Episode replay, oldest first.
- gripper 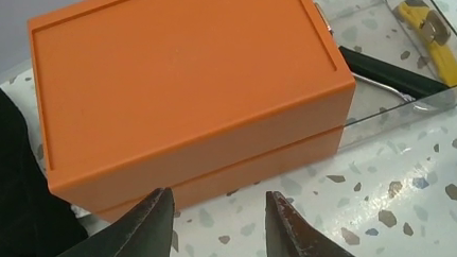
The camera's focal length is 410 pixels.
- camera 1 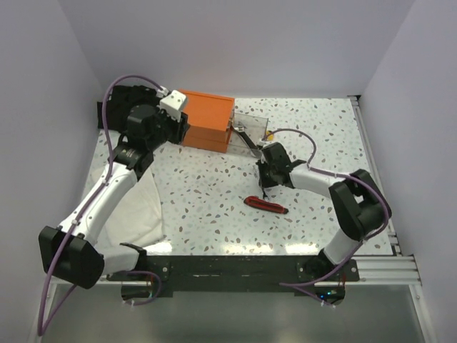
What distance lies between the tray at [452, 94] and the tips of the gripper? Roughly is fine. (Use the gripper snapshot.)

About 33 cm.

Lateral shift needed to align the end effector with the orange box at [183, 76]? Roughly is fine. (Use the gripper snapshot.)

3 cm left.

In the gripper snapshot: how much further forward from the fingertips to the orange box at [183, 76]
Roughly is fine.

About 16 cm.

